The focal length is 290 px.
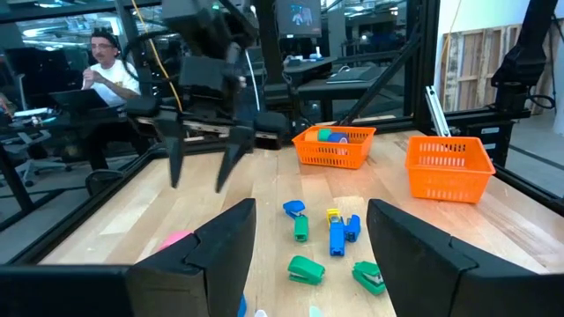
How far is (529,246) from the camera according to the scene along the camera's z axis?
0.331m

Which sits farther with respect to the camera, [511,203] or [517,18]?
[517,18]

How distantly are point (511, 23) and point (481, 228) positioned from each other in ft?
11.598

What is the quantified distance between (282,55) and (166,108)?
408 mm

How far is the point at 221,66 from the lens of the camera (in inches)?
12.04

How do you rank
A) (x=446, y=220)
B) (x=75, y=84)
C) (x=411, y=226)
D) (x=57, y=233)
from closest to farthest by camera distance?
(x=411, y=226)
(x=446, y=220)
(x=57, y=233)
(x=75, y=84)

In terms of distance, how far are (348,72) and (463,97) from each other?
7.338 ft

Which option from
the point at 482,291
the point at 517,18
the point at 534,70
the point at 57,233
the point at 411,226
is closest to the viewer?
the point at 482,291

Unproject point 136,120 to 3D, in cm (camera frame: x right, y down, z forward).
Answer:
(-17.7, -4.9, 33.8)

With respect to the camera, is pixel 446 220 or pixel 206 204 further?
pixel 206 204

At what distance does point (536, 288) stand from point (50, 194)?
3.798 metres

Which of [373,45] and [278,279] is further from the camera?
[373,45]

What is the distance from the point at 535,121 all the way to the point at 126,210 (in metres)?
4.145

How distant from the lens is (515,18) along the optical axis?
283.6 cm

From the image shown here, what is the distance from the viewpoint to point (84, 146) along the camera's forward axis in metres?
1.995

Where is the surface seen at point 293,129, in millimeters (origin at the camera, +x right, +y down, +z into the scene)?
(24, -83, 745)

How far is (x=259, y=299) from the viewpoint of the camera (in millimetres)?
307

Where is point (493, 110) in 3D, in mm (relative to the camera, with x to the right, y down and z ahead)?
(567, -139, 767)

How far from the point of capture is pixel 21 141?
11.367ft

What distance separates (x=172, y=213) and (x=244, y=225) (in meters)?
0.455

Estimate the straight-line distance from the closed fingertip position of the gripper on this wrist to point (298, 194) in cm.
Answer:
40.4

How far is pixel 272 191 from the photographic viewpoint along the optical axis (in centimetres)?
53.0

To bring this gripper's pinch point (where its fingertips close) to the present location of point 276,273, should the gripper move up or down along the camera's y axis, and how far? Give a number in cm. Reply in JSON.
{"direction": "down", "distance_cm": 11.4}

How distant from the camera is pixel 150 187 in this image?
61.1 cm

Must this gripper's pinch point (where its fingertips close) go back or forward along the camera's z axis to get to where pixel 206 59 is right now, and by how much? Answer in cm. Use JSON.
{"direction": "forward", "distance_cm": 19.5}

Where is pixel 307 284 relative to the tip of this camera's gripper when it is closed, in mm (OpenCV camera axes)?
(15, 119, 210)

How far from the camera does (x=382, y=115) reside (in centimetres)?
82.2
